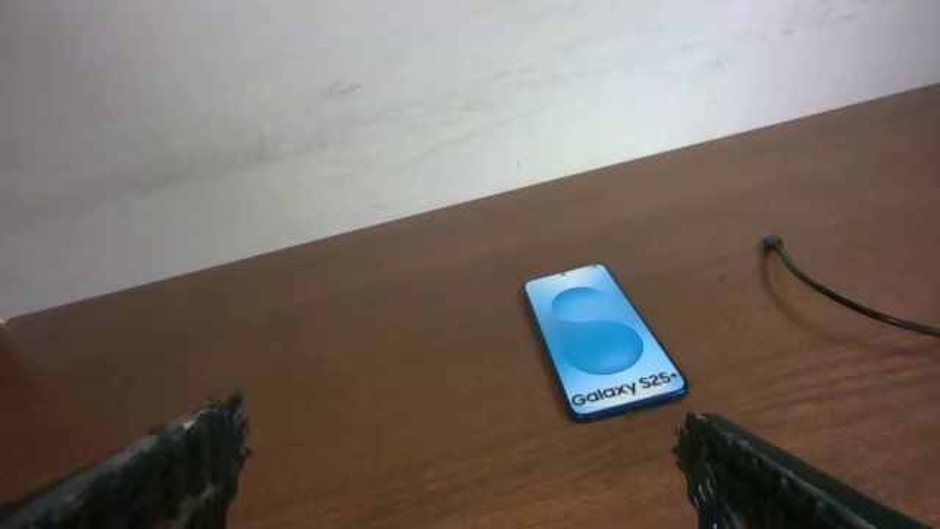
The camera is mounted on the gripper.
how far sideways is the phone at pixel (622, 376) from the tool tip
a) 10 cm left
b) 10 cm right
b
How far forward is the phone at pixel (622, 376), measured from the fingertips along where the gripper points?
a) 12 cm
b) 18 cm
b
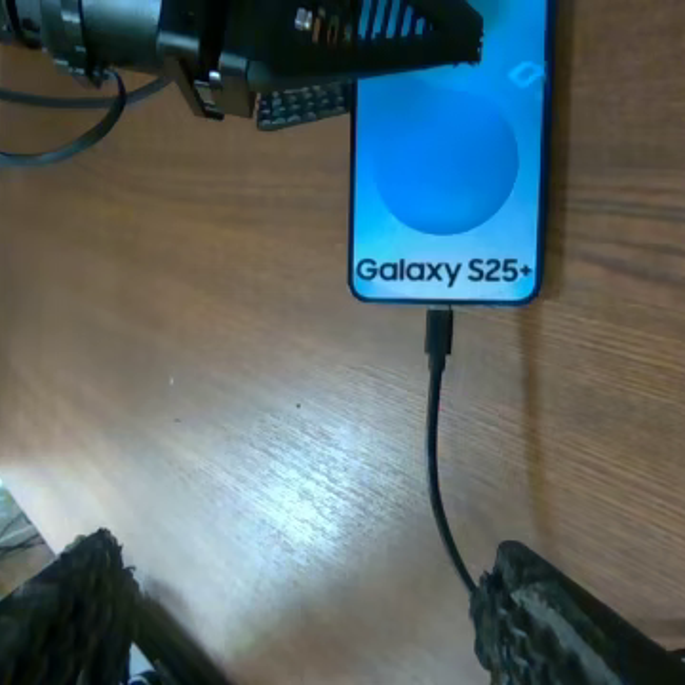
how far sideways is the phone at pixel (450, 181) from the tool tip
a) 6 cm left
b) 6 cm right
b
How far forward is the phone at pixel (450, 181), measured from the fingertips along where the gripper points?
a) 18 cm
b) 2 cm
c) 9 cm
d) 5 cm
a
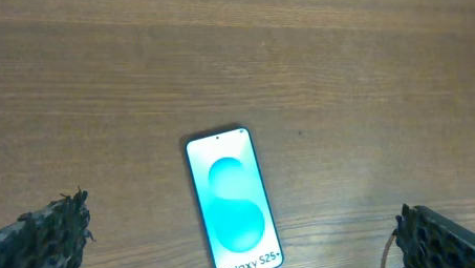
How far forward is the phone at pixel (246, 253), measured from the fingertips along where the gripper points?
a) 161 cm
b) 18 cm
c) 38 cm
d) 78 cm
b
